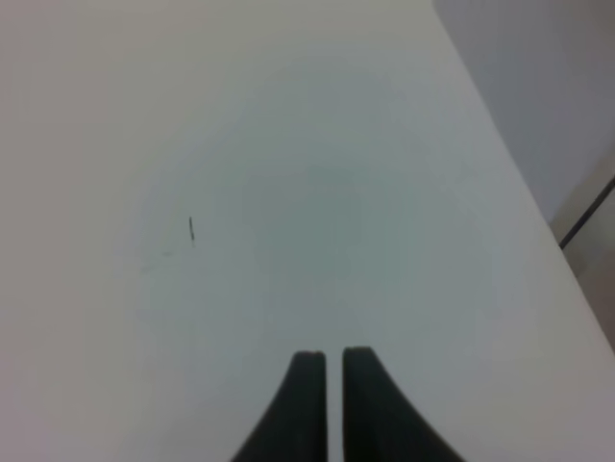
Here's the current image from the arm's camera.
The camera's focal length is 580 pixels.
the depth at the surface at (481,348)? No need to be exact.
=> 40 centimeters.
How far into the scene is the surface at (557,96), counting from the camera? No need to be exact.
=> 52 centimeters.
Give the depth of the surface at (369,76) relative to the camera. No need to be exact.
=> 57 centimeters.
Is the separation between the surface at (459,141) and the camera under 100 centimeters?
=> Yes.
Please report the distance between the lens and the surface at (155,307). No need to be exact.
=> 40 centimeters.
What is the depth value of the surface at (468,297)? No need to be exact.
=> 43 centimeters.
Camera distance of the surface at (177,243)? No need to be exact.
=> 43 centimeters.
